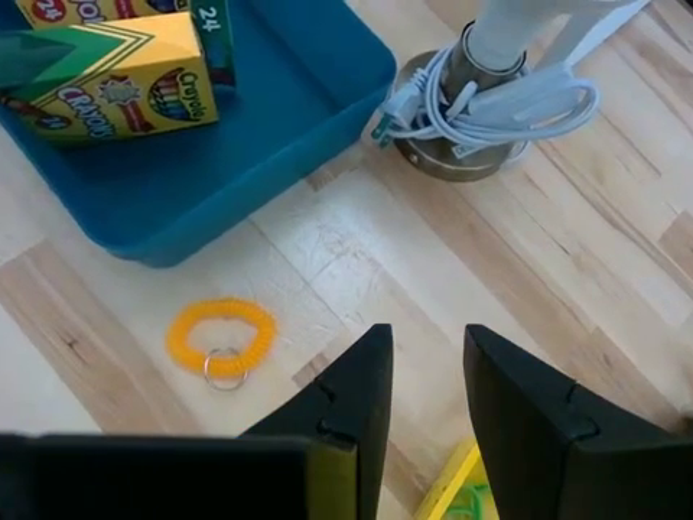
Prompt: move needed by the fingertips to reach the yellow basket at (462, 474), gripper frame
Report lengths in cm. Roughly is fine.
Response: right 3 centimetres, down 12 centimetres, forward 8 centimetres

Prompt: I'm the arm. In my wrist camera, how far is the crayon box at (100, 81) above or below where I'm pointing (cm)? Roughly is fine.
Response: up 6 centimetres

Prompt: Which way is the crayon box at (100, 81) from the fingertips, left or right, and how far (cm)? Roughly is fine.
Response: left 15 centimetres

Prompt: Along the direction of approach, how far does the crayon box at (100, 81) lie ahead of the tips (cm)? Roughly is fine.
Response: 15 centimetres

